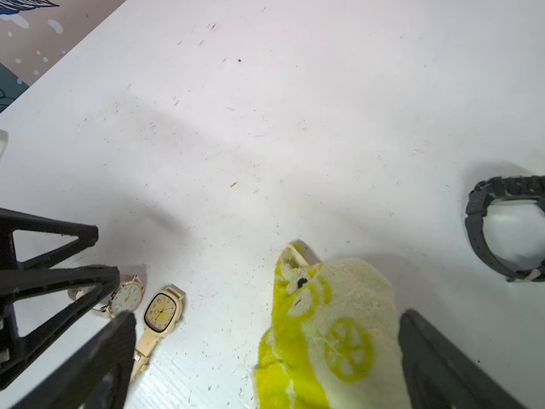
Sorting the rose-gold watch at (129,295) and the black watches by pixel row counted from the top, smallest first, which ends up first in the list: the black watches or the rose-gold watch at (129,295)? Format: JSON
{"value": "the black watches"}
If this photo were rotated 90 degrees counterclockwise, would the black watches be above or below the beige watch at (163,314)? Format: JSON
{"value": "above"}
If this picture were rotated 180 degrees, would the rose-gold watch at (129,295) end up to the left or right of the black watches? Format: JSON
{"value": "right"}
